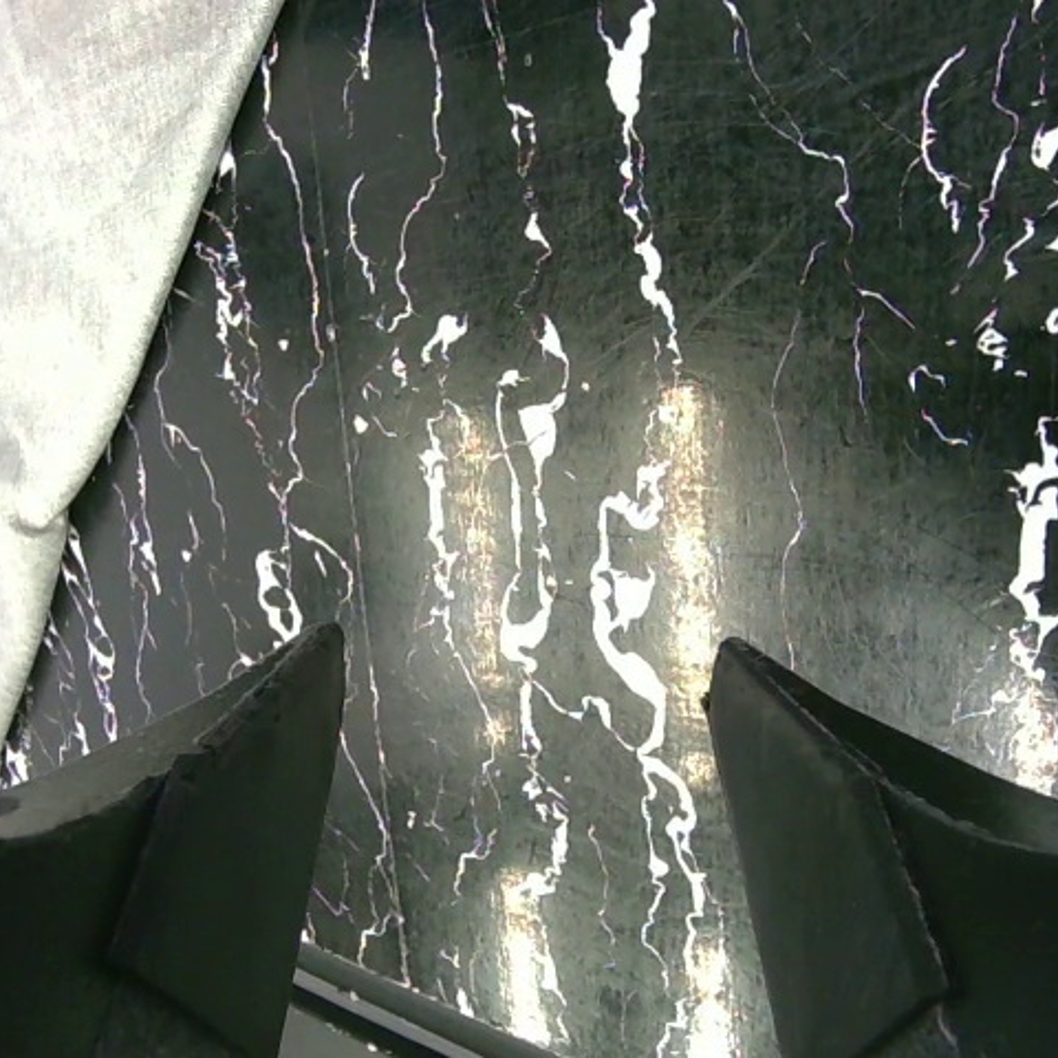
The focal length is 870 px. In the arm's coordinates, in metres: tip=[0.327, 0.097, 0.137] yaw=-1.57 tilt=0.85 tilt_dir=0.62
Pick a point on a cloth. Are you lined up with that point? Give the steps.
Cloth: at (16, 153)
Going straight down, the gripper lands at: (757, 526)
Error right in the image ≈ -0.365 m
Error up in the image ≈ 0.145 m
Image right, in the arm's axes = (cos(yaw), sin(yaw)) = (cos(-1.57), sin(-1.57)) = (0.001, -1.000)
Image up, in the arm's axes = (-sin(yaw), cos(yaw)) = (1.000, 0.001)
Move = error right × image right + error up × image up = -0.365 × (0.001, -1.000) + 0.145 × (1.000, 0.001) = (0.145, 0.365) m
Target = tip + move = (0.327, 0.097) + (0.145, 0.365) = (0.472, 0.462) m
Length of the move = √(0.145² + 0.365²) = 0.393 m
Lined up (within 0.02 m)? 0.393 ≥ 0.02, so no
